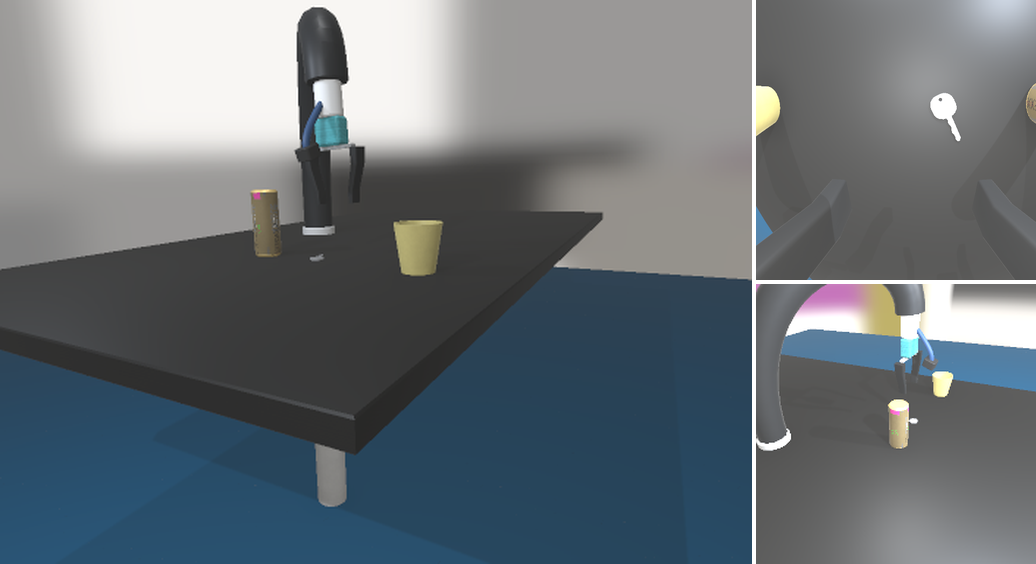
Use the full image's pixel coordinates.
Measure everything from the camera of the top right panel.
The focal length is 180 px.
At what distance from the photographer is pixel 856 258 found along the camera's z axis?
29.5 centimetres

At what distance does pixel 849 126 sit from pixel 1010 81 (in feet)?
0.623

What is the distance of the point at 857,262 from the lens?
30.1cm

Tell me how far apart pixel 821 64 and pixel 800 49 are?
0.039 m

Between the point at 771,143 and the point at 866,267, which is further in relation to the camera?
the point at 866,267

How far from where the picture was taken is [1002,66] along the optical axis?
0.507ft

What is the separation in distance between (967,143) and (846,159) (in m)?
0.147

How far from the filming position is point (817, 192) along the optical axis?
243 millimetres

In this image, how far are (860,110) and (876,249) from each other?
9.54 inches

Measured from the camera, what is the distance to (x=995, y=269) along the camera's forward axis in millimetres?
272

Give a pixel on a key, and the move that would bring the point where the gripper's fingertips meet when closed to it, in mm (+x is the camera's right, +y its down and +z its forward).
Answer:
(945,110), offset (42, -64, 81)

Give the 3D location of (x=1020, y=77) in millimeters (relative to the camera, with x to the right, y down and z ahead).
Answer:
(137, -70, 155)

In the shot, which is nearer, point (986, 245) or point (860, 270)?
point (986, 245)

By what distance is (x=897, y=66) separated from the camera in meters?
0.172

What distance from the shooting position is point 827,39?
6.67 inches

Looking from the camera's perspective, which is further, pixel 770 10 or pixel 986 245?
pixel 986 245

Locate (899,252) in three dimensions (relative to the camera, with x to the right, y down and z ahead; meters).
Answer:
(0.004, 0.196, 0.269)

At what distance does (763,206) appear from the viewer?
0.289 m
